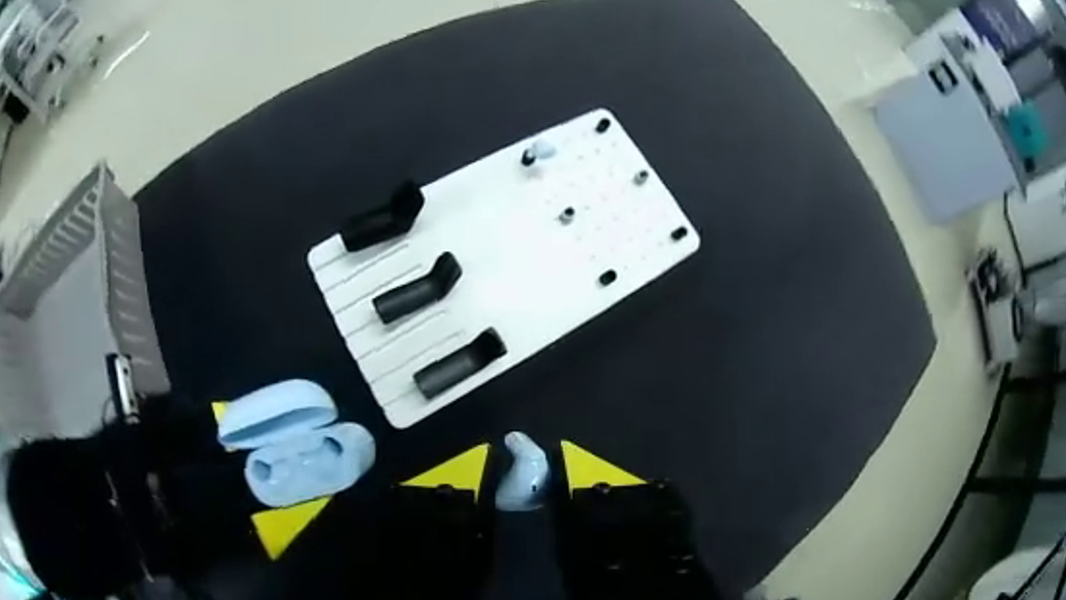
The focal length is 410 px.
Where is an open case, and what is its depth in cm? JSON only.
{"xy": [300, 448], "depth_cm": 11.8}
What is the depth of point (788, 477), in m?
0.315
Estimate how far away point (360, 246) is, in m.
0.278
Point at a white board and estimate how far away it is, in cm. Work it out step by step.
Location: (581, 248)
Endpoints: (454, 172), (552, 344)
Size in pixels = √((552 − 454)² + (344 − 172)²) = 198 px
True size ≈ 16.0 cm
Depth = focal length × true size / size in pixels = 410 × 16.0 / 198 = 33.1 cm
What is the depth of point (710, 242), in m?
0.350
